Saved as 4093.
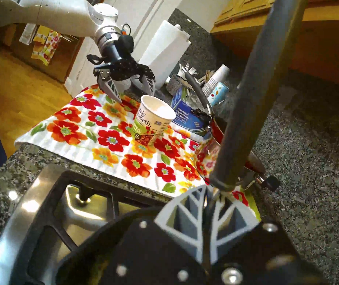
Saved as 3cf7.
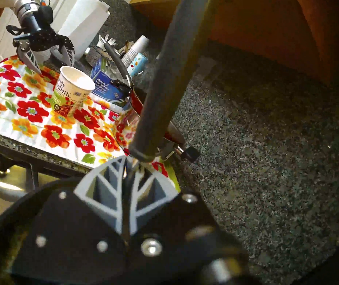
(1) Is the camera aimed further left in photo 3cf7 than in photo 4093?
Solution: No.
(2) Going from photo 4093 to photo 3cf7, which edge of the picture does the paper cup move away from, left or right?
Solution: Right.
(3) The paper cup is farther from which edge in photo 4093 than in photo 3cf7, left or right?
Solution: Left.
